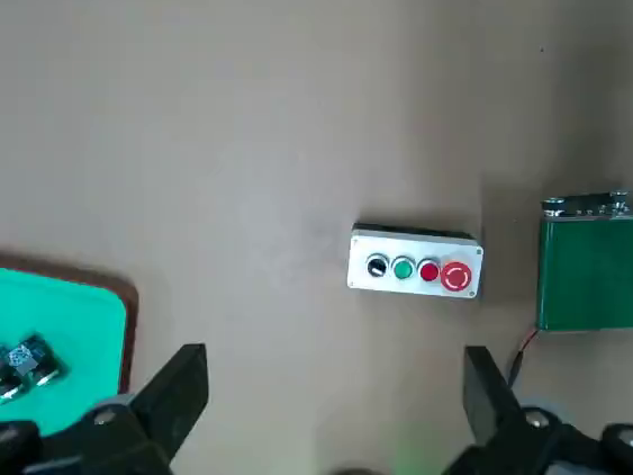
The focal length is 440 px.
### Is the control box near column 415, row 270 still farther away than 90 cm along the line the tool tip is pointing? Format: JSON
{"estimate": false}

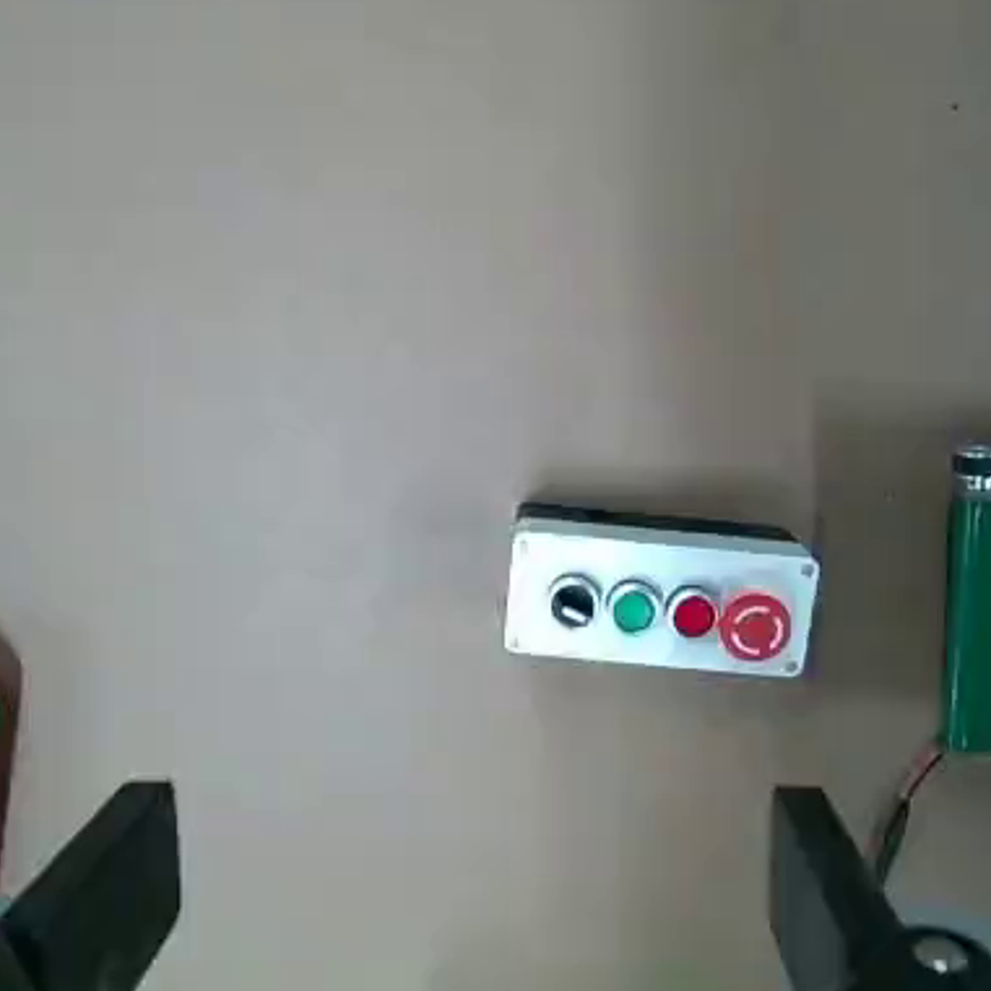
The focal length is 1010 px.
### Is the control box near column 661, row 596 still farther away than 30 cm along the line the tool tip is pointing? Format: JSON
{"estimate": true}

